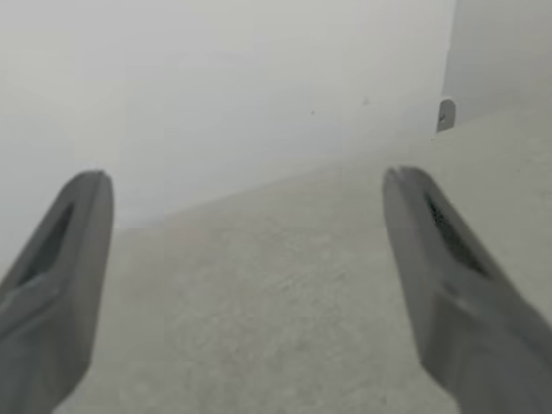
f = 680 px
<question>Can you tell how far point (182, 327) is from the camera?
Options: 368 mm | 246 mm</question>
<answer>246 mm</answer>
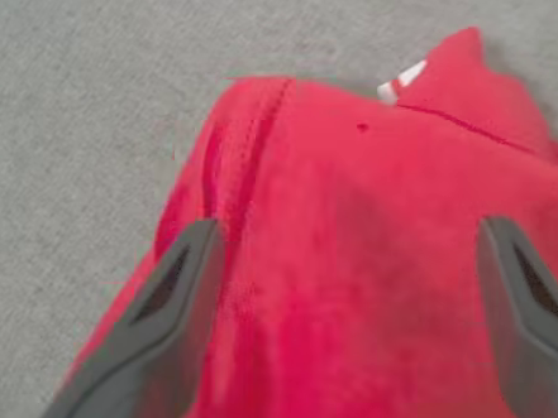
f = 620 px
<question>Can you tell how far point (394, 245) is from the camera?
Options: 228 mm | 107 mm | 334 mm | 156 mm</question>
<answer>156 mm</answer>
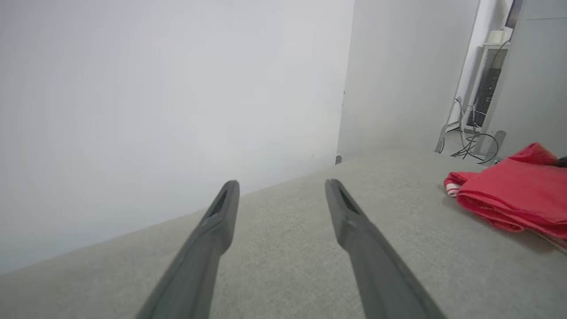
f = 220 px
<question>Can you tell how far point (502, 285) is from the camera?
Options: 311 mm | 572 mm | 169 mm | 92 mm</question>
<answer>169 mm</answer>
